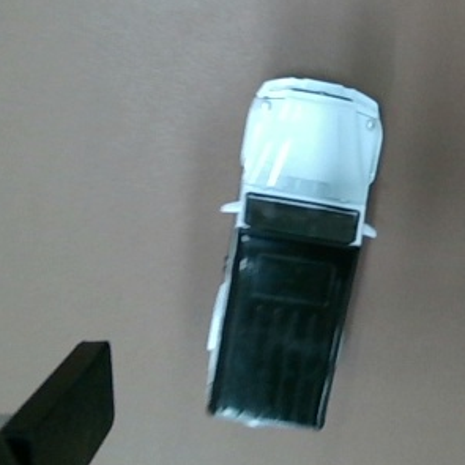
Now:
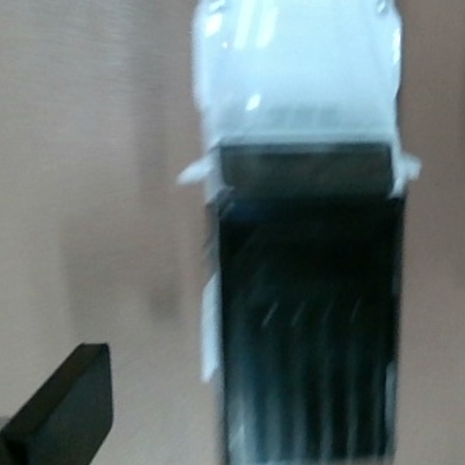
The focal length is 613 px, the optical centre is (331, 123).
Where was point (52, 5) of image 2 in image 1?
out of view
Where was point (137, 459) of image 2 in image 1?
out of view
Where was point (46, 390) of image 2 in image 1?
on the gripper
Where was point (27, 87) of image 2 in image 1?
out of view
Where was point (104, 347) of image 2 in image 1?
on the gripper
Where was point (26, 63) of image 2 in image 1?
out of view
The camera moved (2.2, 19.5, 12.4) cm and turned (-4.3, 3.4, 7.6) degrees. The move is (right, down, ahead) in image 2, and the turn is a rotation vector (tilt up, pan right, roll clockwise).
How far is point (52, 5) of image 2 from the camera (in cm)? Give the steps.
In image 1: out of view, so can't triangulate
Depth ~ 15.7 cm
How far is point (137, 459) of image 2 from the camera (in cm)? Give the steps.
In image 1: out of view, so can't triangulate
Depth ~ 18.7 cm
